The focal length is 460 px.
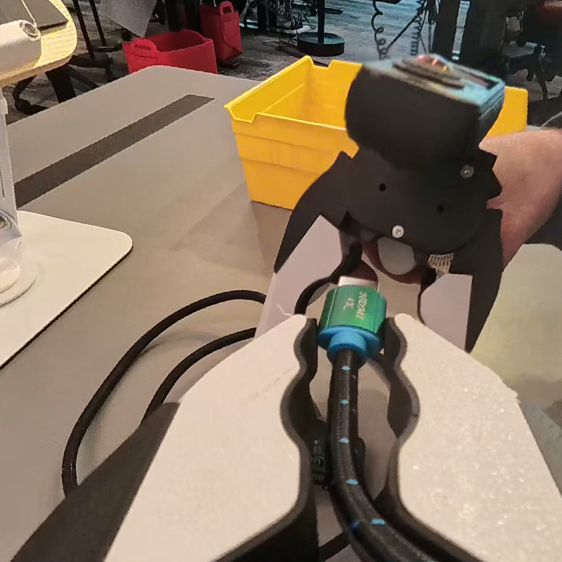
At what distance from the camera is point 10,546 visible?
0.261 meters

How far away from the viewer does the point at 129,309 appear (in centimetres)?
42.2

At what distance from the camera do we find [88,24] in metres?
4.254

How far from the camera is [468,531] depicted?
59 millimetres

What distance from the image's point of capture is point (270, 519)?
6.6 cm

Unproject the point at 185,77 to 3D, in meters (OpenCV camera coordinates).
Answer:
(-0.154, -0.346, 0.938)

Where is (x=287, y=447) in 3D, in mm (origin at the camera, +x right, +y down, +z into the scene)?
(2, 30, 79)

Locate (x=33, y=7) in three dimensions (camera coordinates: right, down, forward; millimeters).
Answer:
(-184, -204, 439)

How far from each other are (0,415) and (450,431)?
346mm

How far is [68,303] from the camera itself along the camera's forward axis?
1.404 feet

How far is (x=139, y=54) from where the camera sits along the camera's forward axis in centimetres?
283.1

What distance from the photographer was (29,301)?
0.432 metres

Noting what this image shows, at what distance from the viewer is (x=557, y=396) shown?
313 millimetres
